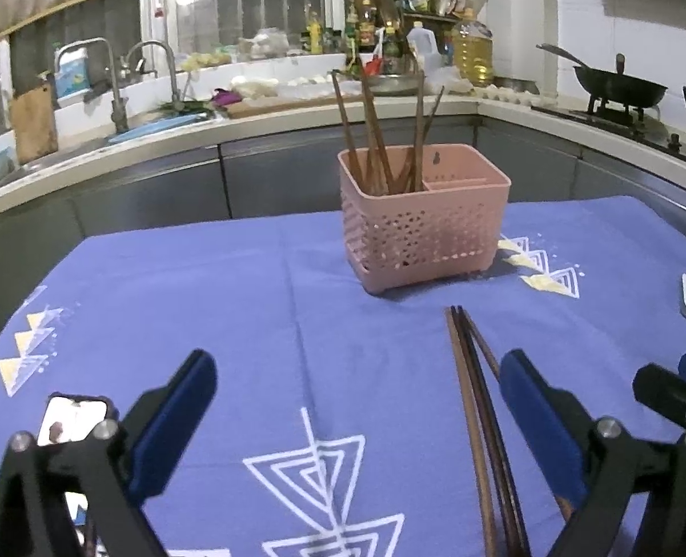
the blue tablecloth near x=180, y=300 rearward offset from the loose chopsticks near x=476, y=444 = 5.5 inches
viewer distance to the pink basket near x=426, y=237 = 12.9 inches
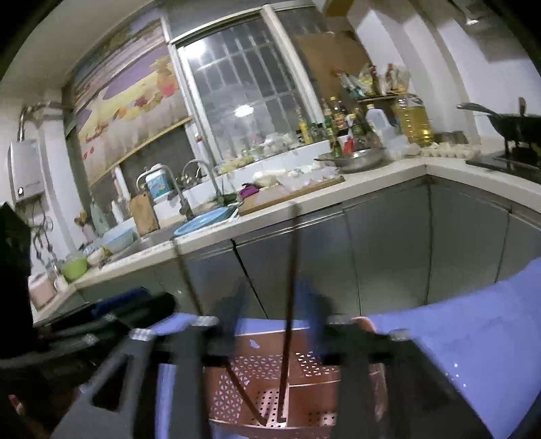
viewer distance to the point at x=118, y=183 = 47.3 inches
